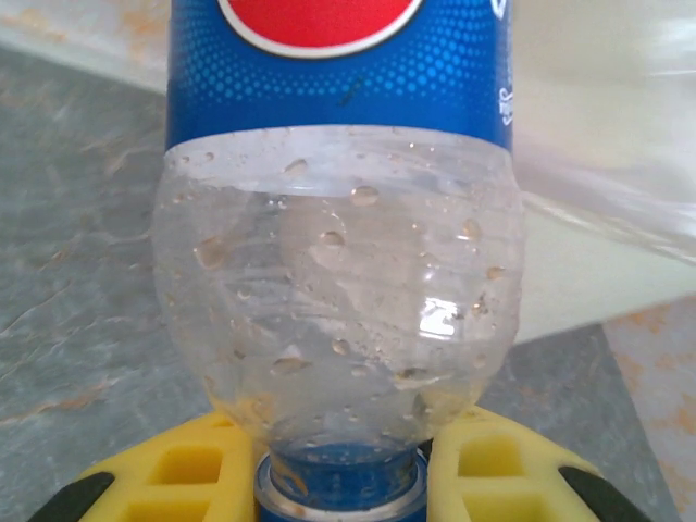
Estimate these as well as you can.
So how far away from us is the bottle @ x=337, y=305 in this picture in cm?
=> ~5.9 centimeters
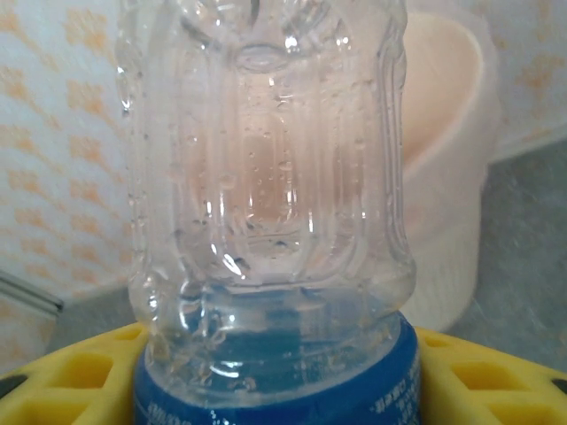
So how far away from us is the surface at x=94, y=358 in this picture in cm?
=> ~7.1 centimeters
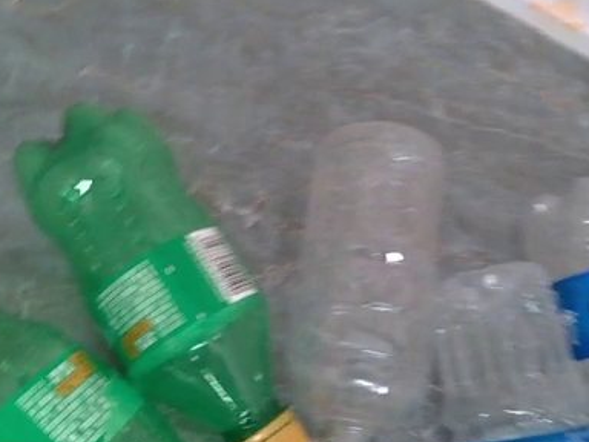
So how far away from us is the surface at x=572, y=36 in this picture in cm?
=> ~43.2 centimeters
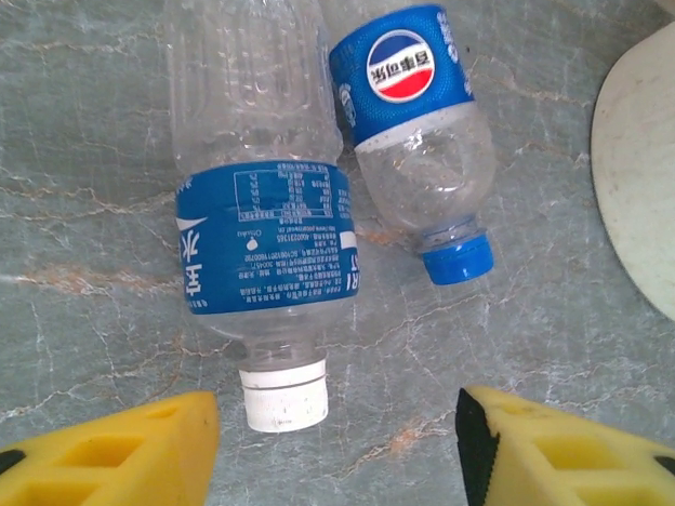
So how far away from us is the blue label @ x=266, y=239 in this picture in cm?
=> ~12.9 centimeters
